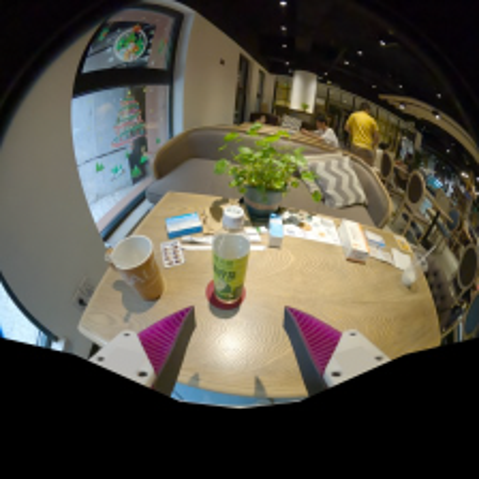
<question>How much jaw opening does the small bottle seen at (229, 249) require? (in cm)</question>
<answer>Roughly 5.6 centimeters</answer>
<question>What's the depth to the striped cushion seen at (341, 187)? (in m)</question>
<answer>Roughly 1.196 meters</answer>
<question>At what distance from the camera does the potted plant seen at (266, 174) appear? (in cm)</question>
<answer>Roughly 51.0 centimeters</answer>
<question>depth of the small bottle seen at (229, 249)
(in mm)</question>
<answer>Roughly 272 millimeters</answer>
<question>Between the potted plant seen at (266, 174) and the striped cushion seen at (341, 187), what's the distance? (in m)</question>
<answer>Roughly 0.975 meters</answer>
